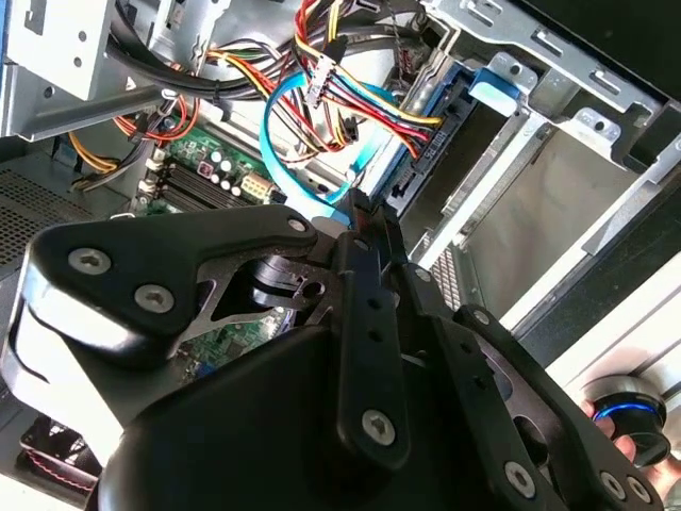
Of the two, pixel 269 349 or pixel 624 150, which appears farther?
pixel 624 150

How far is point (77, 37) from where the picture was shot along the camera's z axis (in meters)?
0.152

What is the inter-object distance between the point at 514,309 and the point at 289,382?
0.127 meters

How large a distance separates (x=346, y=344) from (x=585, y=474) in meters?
0.055

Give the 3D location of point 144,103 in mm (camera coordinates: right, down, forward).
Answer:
(-123, -95, 264)

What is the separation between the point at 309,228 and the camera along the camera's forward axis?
117 mm

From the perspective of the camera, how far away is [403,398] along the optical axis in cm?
7.3

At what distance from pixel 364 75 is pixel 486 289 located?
162 millimetres

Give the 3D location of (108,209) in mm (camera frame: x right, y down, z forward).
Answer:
(-187, -36, 338)

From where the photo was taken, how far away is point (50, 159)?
0.347 meters

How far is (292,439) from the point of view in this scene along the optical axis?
0.065 meters

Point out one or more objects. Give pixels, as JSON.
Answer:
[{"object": "cables", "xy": [362, 106]}]

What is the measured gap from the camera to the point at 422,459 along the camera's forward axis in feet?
0.233

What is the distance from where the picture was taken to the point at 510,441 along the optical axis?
75 millimetres

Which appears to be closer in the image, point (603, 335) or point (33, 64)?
point (33, 64)

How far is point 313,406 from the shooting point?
2.84 inches

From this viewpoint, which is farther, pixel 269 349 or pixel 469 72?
pixel 469 72

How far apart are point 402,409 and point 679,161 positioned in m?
0.134
